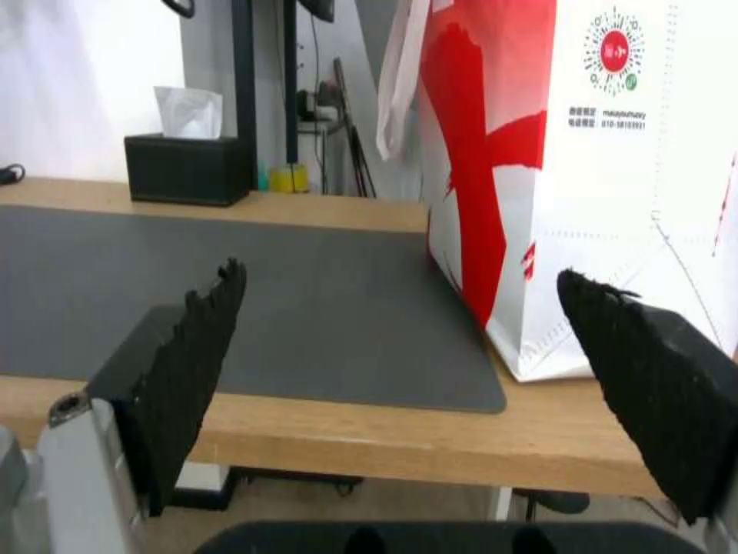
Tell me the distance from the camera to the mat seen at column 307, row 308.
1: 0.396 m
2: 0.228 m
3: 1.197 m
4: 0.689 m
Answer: 1
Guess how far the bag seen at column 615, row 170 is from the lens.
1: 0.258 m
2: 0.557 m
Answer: 1
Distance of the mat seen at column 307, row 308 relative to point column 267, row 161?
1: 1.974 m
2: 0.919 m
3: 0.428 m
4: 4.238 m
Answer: 2
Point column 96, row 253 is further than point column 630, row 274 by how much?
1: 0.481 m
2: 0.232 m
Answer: 2
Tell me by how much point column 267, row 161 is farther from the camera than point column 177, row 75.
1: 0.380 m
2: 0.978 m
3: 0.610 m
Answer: 1
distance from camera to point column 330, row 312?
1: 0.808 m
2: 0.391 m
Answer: 2
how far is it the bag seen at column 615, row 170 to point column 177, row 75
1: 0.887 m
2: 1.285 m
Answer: 1
